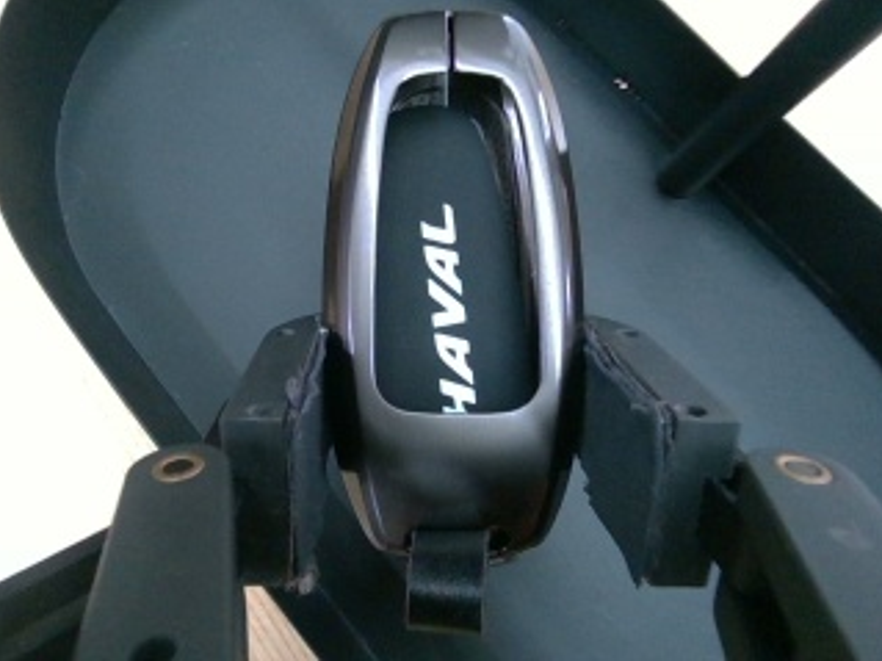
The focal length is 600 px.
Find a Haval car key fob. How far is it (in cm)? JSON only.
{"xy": [452, 266], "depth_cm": 9.1}
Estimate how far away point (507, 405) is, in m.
0.088
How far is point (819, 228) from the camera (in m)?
0.147
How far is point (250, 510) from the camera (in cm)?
7.2
